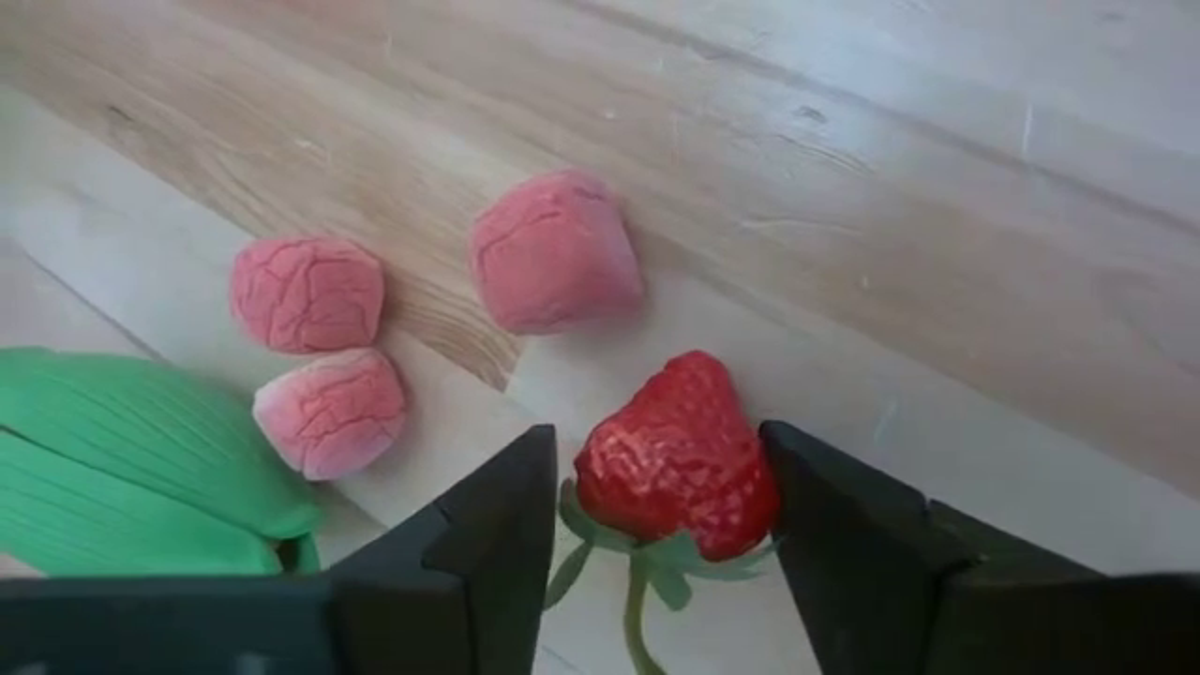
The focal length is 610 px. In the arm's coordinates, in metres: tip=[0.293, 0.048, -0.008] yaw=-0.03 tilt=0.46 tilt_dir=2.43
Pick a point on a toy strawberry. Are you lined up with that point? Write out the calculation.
Toy strawberry: at (672, 503)
Spot straight below the gripper: (661, 445)
Gap right in the image ~ 0.007 m
Gap up in the image ~ -0.004 m
Image right, in the arm's axes = (cos(yaw), sin(yaw)) = (cos(-0.03), sin(-0.03)) = (1.000, -0.030)
Image up, in the arm's axes = (-sin(yaw), cos(yaw)) = (0.030, 1.000)
Move = gap right * image right + gap up * image up = 0.007 * (1.000, -0.030) + (-0.004) * (0.030, 1.000) = (0.007, -0.004) m
Goal = tip + move = (0.293, 0.048) + (0.007, -0.004) = (0.300, 0.044) m
Length of the move = sqrt(0.007**2 + (-0.004)**2) = 0.008 m
Lined up (within 0.02 m)? 0.008 < 0.02, so yes
